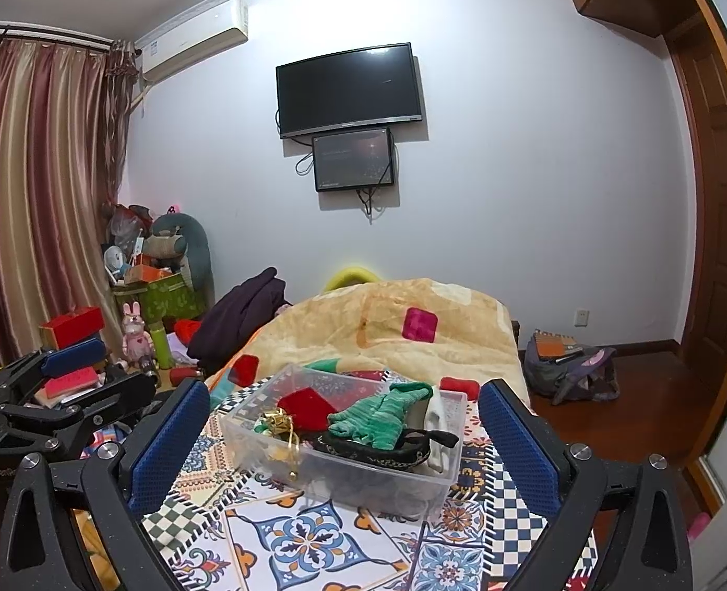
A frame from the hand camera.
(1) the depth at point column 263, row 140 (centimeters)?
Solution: 158 centimeters
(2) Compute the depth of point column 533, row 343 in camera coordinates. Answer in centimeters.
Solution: 141 centimeters
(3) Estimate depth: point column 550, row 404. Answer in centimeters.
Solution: 123 centimeters
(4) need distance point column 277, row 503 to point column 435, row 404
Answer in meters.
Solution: 0.20 meters
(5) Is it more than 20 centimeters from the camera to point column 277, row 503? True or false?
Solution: True
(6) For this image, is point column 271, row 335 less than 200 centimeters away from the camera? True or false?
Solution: True
